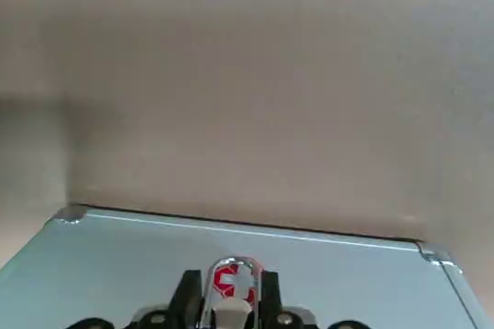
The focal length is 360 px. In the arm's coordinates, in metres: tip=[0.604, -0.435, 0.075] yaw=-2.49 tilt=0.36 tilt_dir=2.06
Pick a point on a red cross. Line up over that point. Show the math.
Red cross: at (229, 278)
Where the gripper would land: (232, 290)
Offset right in the picture ~ -0.004 m
Offset up in the picture ~ -0.010 m, ignoring height (the point only appears above the landing spot because of the viewpoint)
Picture right, in the arm's axes = (cos(yaw), sin(yaw)) = (cos(-2.49), sin(-2.49)) = (-0.795, -0.606)
Picture up, in the arm's axes = (-sin(yaw), cos(yaw)) = (0.606, -0.795)
Move = offset right * picture right + offset up * picture up = -0.004 * (-0.795, -0.606) + (-0.010) * (0.606, -0.795) = (-0.003, 0.010) m
Goal = tip + move = (0.604, -0.435) + (-0.003, 0.010) = (0.601, -0.425) m
Distance to move = sqrt((-0.003)**2 + 0.010**2) = 0.010 m
Lined up already (within 0.02 m)? 0.010 < 0.02, so yes
